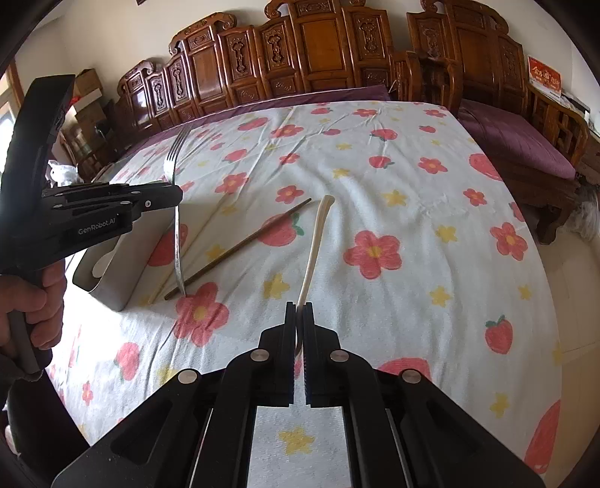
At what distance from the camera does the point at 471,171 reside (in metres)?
0.254

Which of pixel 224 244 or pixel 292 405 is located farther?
pixel 224 244

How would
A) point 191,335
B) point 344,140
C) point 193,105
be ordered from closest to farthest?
point 191,335
point 344,140
point 193,105

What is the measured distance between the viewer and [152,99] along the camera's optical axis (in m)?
1.160

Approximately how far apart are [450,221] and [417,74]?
51.3cm

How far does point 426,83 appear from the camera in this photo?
1.964 feet

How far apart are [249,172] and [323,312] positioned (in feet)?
0.851

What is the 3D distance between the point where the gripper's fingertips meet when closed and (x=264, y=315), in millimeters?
77

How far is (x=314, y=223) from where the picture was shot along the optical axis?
250mm

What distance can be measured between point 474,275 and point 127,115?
2267mm

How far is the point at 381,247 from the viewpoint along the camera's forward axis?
0.213m

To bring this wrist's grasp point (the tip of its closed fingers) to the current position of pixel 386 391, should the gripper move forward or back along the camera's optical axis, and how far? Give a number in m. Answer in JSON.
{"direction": "back", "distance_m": 0.066}

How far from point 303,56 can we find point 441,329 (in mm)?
1269

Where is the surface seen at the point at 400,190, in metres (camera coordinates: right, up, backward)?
(0.124, 0.077, -0.256)

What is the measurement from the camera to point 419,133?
0.336m

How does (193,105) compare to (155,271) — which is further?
(193,105)

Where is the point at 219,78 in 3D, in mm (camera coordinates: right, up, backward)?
(-467, 1028, -1015)

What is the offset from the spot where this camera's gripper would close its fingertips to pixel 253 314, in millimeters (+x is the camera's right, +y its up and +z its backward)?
(-42, -18, -71)

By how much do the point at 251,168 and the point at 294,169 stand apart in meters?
0.078

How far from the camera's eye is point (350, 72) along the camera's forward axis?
33.87 inches

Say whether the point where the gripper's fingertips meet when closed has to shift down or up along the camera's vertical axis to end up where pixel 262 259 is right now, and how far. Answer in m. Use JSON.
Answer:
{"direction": "up", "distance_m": 0.030}

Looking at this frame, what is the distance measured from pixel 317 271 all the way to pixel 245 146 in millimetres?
328

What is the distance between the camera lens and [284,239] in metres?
0.246

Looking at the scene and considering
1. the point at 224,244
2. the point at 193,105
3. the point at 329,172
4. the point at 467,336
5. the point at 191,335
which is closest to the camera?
the point at 467,336

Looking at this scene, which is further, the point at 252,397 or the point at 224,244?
the point at 224,244

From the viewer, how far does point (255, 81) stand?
0.996 meters

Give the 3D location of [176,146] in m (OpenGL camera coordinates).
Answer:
(-0.110, 0.095, -0.170)
